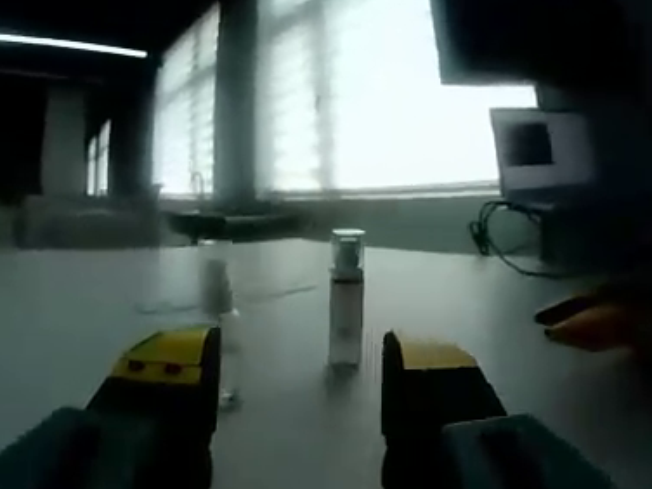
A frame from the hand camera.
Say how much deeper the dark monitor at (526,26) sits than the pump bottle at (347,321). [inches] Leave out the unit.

16.2

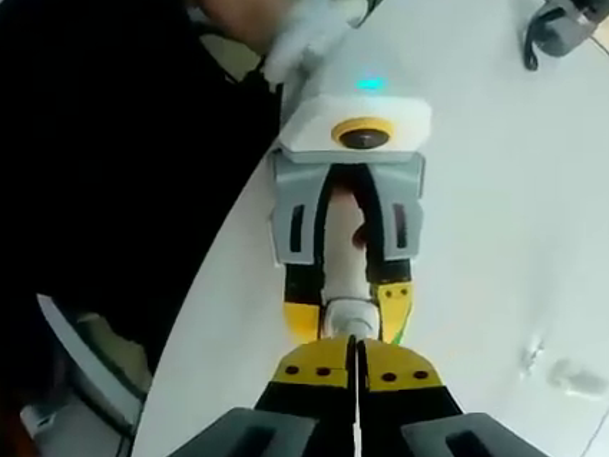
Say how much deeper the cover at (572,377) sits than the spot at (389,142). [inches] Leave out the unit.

1.1

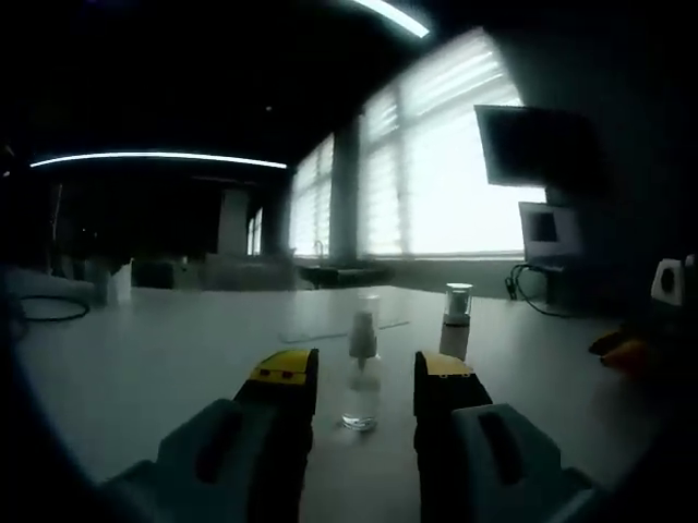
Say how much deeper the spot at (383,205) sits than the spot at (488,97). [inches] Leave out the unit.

37.0

